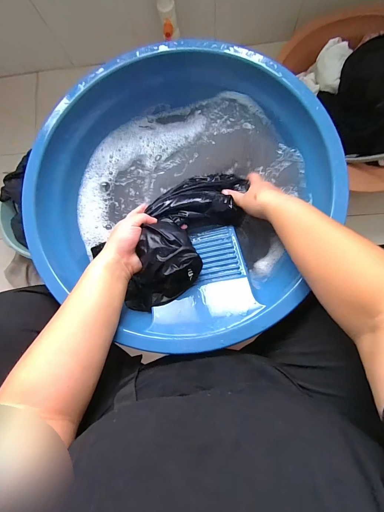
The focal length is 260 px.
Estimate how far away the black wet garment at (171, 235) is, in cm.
42.5
